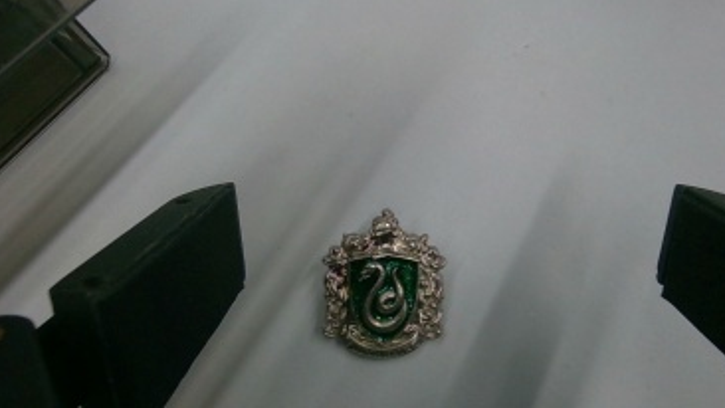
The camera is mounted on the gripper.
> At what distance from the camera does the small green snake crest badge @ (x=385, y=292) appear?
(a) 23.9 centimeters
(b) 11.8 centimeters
b
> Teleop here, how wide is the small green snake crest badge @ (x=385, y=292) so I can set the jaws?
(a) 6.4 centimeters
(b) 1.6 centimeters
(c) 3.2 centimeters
c
